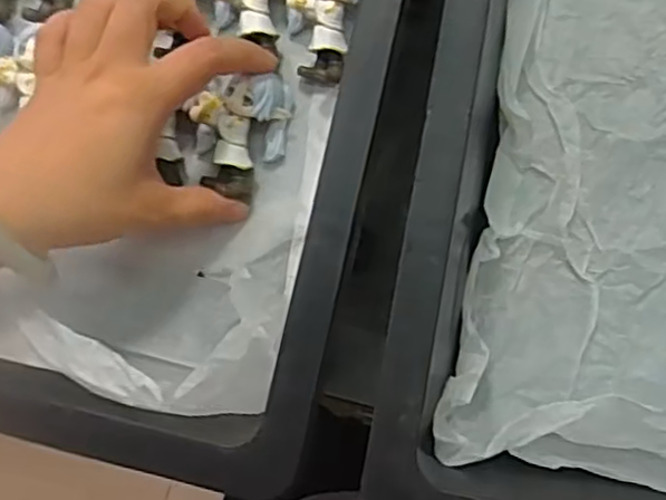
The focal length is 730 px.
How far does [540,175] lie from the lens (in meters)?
0.326

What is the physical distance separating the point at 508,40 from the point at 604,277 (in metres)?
0.114

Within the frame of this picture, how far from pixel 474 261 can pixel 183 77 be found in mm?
147

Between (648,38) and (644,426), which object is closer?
(644,426)

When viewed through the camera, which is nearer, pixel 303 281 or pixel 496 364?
pixel 303 281

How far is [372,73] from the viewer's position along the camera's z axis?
26.7cm

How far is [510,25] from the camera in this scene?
31.3cm

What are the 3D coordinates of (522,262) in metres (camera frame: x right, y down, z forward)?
(0.087, 0.006, 0.326)

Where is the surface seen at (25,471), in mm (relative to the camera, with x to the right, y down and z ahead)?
(-469, 341, 1218)

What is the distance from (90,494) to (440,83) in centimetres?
111.9

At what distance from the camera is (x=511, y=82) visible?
31.3 centimetres

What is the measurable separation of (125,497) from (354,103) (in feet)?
3.556

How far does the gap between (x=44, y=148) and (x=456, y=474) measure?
202 millimetres

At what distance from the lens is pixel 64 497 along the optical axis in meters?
1.206

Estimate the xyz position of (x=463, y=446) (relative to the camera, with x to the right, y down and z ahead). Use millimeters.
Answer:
(51, 75, 280)

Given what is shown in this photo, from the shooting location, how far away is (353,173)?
0.266m

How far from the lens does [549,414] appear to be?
279 mm

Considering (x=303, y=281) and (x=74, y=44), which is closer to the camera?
(x=303, y=281)

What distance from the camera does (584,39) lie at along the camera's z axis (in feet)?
1.070

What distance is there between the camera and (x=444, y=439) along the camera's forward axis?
11.11 inches
